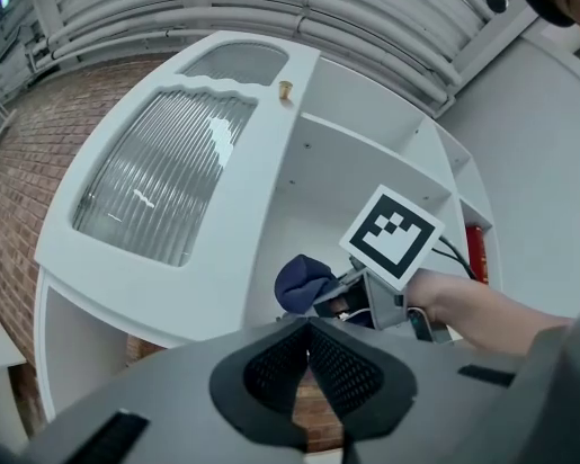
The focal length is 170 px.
Operator: Find the cloth and give the pixel.
Robot: (305, 283)
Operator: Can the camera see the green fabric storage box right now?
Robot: no
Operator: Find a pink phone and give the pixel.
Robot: I don't see a pink phone.
Operator: Which is more close to camera, point (208, 135) or point (163, 273)? Answer in a sentence.
Robot: For point (208, 135) versus point (163, 273), closer to the camera is point (163, 273).
Operator: Compared with point (275, 312), is point (232, 288) farther from the camera?
Robot: no
